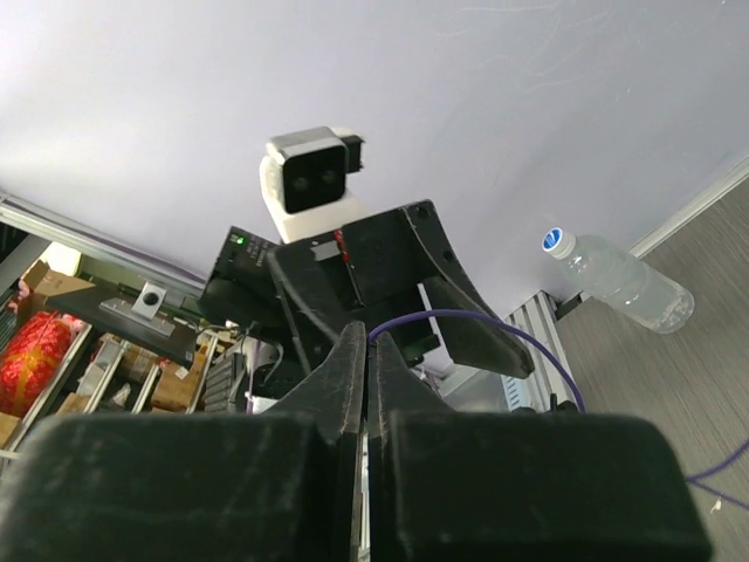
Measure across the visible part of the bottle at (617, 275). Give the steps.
Actual span ≈ 6.1 cm
Edge pixels: (603, 301), (630, 255)
Apparent span = sqrt((630 - 603)^2 + (301 - 255)^2) = 53 px
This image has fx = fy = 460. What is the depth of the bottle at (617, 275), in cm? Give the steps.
Distance from the camera = focal length * actual span / apparent span = 460 * 6.1 / 53 = 52.9 cm
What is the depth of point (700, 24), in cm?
51.2
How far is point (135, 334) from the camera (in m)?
0.699
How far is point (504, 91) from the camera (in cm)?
56.8
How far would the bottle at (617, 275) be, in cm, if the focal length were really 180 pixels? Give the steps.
Distance from the camera = focal length * actual span / apparent span = 180 * 6.1 / 53 = 20.7 cm
